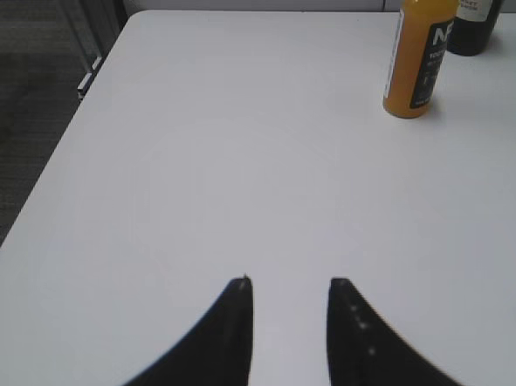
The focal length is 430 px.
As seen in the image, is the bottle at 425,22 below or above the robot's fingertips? above
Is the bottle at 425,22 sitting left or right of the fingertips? right
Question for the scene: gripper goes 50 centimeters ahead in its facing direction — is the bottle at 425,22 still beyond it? no
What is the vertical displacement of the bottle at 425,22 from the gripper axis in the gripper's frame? up by 8.4 centimeters
